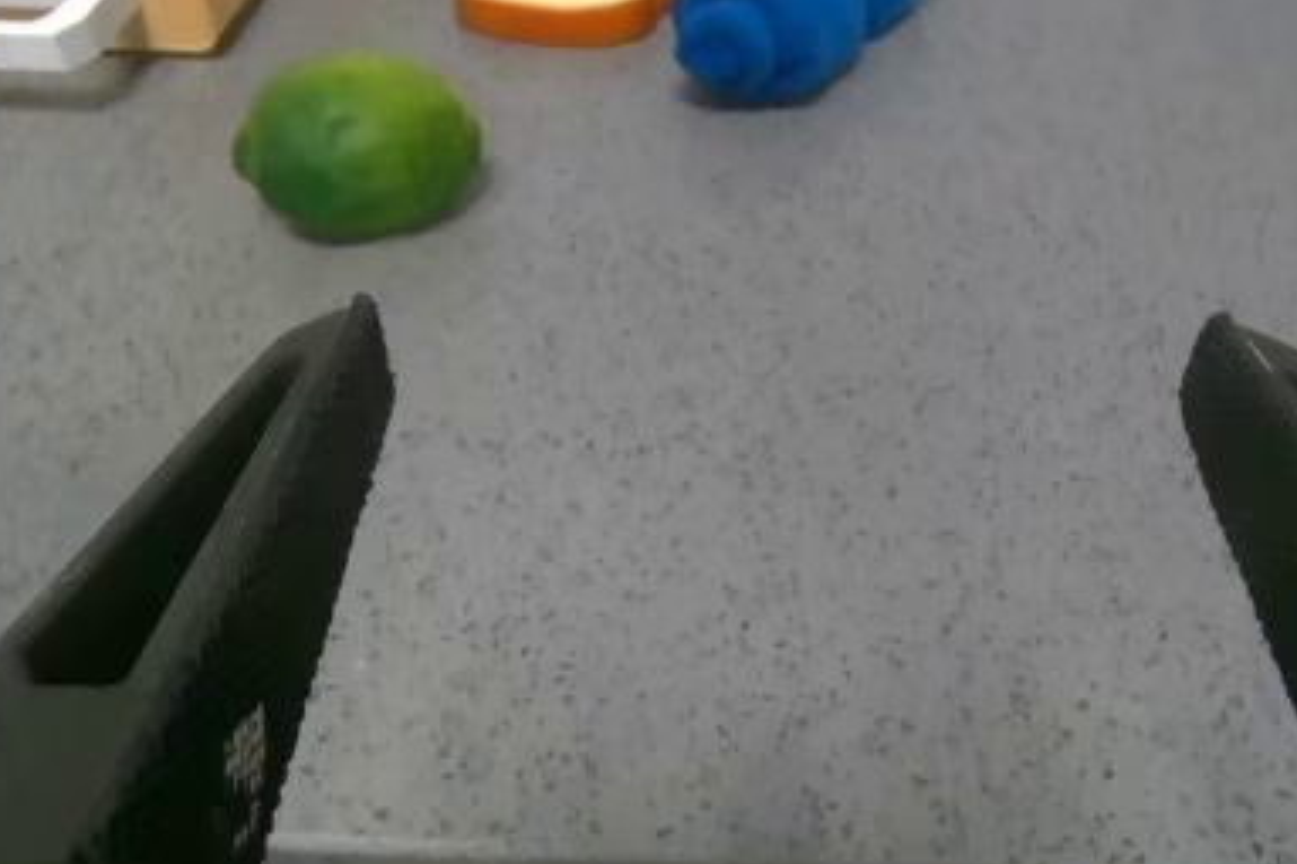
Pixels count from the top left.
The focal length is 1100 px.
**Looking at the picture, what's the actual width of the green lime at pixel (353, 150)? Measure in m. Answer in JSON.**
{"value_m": 0.084}

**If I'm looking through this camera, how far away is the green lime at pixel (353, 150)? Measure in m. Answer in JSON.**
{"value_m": 0.374}

